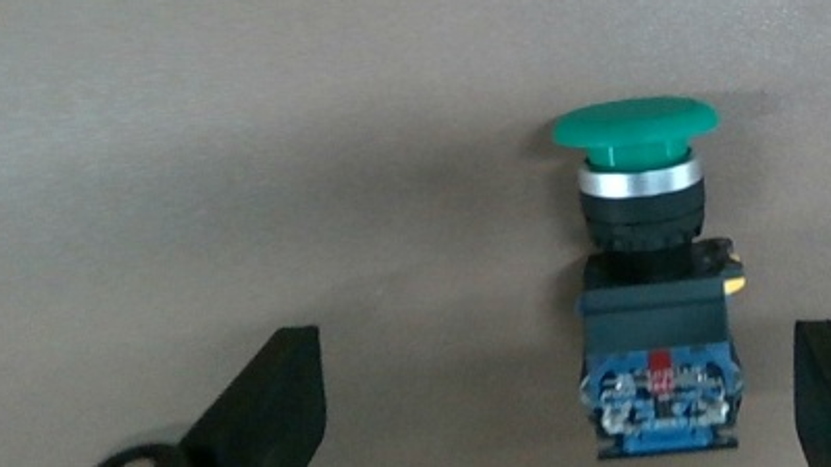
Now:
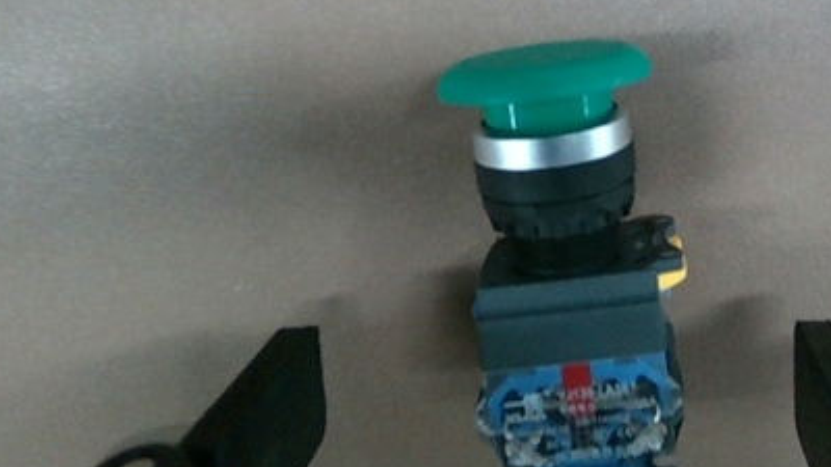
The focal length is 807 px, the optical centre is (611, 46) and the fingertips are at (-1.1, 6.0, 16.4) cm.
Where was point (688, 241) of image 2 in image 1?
[745, 256]
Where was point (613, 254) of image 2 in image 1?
[688, 265]
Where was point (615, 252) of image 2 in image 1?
[689, 264]
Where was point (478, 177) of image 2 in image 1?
[583, 203]
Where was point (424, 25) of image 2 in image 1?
[534, 84]
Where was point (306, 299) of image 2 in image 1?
[435, 300]
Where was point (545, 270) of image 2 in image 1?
[635, 276]
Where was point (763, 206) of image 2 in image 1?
[803, 232]
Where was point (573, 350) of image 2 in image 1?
[656, 340]
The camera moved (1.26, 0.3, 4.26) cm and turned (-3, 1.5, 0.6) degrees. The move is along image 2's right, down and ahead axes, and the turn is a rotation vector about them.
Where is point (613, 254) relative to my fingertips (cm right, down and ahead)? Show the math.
Match in image 1: (688, 265)
Lens distortion: small
Without the rotation = (688, 265) rotated by (3, -1.5, -0.6) degrees = (668, 219)
Shift in x = 668 - 613 = 55 px
Pixels from centre = 668 - 611 = 57 px
Depth = (focal length * move right - pixels from centre * move ahead) / shift = (807 * 1.26 - 57 * 4.26) / 55 = (1016.82 - 242.82) / 55 = 774 / 55 = 14.1 cm
Right of the camera = (x - centre x) * depth / focal length = (613 - 611) * 14.1 / 807 = 0.0 cm
Down from the camera = (y - centre y) * depth / focal length = (254 - 46) * 14.1 / 807 = 3.6 cm
From the fingertips = (right, down, depth) - fingertips = (0.0, 3.6, 14.1) - (-1.1, 6.0, 16.4) = (1.1, -2.4, -2.3) cm
Between the fingers? no
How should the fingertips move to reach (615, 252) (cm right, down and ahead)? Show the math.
Match in image 1: (689, 264)
Lens distortion: small
Without the rotation = (689, 264) rotated by (3, -1.5, -0.6) degrees = (669, 218)
Shift in x = 669 - 615 = 54 px
Pixels from centre = 669 - 611 = 58 px
Depth = (focal length * move right - pixels from centre * move ahead) / shift = (807 * 1.26 - 58 * 4.26) / 54 = (1016.82 - 247.08) / 54 = 769.74 / 54 = 14.3 cm
Right of the camera = (x - centre x) * depth / focal length = (615 - 611) * 14.3 / 807 = 0.1 cm
Down from the camera = (y - centre y) * depth / focal length = (252 - 46) * 14.3 / 807 = 3.7 cm
From the fingertips = (right, down, depth) - fingertips = (0.1, 3.7, 14.3) - (-1.1, 6.0, 16.4) = (1.2, -2.3, -2.1) cm
Between the fingers? no
